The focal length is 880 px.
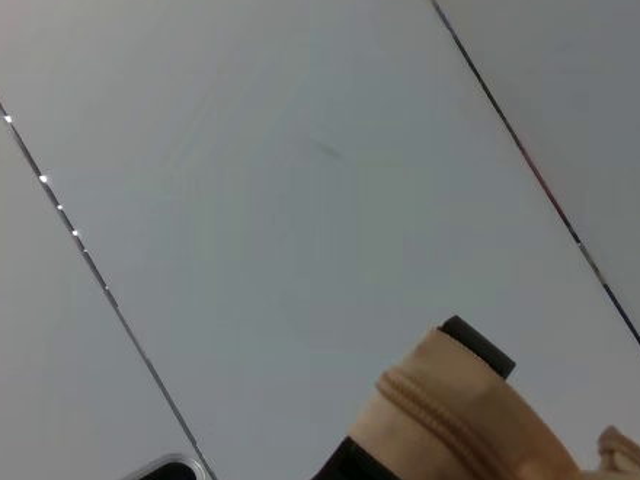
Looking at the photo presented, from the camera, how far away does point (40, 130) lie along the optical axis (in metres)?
0.777

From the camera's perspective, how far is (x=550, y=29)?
2.443 ft

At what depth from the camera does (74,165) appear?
0.777m

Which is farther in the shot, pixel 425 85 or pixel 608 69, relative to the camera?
pixel 425 85

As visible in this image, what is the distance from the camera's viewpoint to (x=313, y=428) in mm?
780

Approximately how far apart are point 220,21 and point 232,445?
0.383 meters

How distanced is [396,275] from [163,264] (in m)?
0.211

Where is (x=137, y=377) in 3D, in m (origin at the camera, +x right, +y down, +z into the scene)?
(-0.158, 0.119, 0.764)

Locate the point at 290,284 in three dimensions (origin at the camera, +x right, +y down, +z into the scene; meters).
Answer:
(-0.027, 0.040, 0.792)

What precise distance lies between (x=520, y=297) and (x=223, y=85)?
338 millimetres

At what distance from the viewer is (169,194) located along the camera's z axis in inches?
30.95

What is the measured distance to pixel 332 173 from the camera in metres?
0.809

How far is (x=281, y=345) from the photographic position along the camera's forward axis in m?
0.785

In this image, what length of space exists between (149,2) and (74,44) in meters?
0.077

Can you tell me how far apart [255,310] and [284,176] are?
125mm

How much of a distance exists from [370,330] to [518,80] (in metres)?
0.264

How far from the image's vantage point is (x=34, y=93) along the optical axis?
30.68 inches

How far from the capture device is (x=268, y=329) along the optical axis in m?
0.784

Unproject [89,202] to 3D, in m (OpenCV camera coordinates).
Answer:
(-0.202, -0.033, 0.775)
